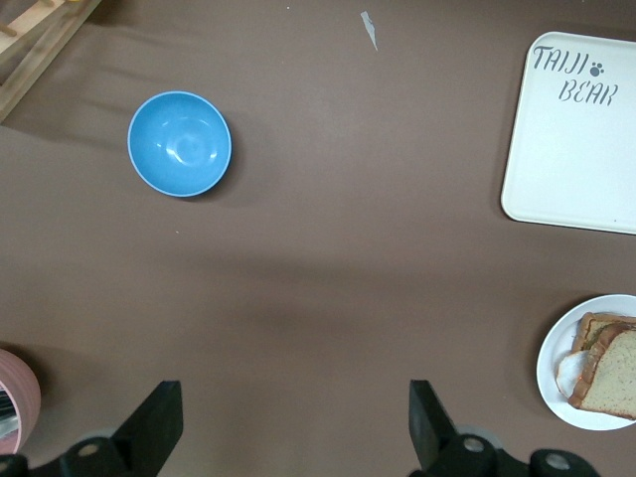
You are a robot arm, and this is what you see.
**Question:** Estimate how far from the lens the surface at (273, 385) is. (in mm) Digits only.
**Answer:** 611

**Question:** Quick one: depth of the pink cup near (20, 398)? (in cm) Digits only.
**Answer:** 52.8

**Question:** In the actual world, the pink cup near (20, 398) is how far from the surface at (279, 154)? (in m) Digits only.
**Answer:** 0.495

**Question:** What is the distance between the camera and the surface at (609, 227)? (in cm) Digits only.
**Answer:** 58.0

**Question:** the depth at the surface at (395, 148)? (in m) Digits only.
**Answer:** 0.558

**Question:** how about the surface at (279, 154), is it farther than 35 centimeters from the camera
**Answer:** yes

